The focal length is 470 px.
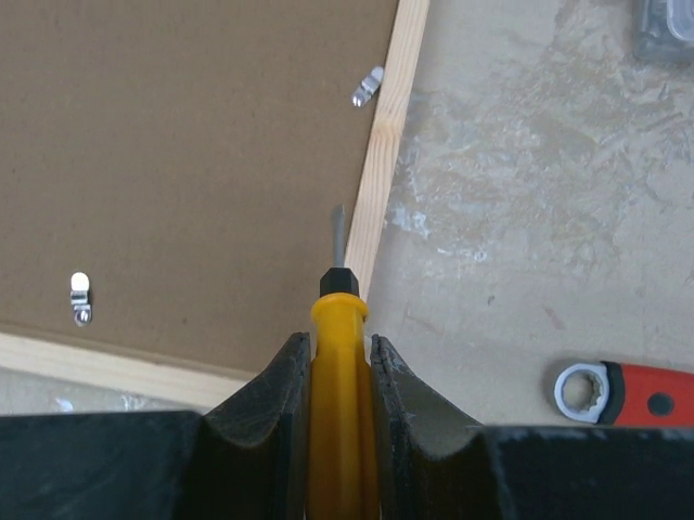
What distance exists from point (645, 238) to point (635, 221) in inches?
0.43

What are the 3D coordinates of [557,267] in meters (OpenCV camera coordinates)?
(0.112, 0.004, 0.248)

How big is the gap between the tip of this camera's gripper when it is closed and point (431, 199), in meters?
0.12

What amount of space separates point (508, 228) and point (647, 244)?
8.0 centimetres

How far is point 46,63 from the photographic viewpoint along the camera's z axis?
0.23m

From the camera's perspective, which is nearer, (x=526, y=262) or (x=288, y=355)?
(x=288, y=355)

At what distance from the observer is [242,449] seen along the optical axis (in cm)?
4.4

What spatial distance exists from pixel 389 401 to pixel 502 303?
6.73 inches

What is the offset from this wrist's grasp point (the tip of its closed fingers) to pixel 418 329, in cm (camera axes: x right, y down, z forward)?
(3.7, 0.8, 9.3)

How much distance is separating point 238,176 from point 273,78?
5.3 cm

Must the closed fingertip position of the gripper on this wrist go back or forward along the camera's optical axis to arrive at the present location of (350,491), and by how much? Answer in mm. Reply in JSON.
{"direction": "back", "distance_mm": 51}

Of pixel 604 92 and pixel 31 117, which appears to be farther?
pixel 604 92

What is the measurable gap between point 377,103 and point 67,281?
0.18 metres

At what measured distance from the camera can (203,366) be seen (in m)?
0.23

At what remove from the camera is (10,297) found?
8.88 inches

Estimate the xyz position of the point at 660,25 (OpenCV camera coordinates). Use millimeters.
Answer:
(161, -120, 239)

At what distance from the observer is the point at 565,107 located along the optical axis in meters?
0.25

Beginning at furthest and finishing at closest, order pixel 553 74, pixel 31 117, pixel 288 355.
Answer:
pixel 553 74 → pixel 31 117 → pixel 288 355

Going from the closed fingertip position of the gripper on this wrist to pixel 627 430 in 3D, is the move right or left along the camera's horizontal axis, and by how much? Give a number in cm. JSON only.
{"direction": "right", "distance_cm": 2.1}

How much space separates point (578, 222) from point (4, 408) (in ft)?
0.99

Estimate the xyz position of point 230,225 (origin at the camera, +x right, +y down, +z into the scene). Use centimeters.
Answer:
(-5.8, -1.7, 23.4)

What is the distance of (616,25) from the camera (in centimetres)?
25.5

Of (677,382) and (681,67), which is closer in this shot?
(677,382)

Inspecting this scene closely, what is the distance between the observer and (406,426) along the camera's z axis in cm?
7.6

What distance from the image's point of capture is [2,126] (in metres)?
0.23

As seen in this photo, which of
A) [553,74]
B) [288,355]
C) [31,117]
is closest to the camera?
[288,355]

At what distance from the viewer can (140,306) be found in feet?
0.76
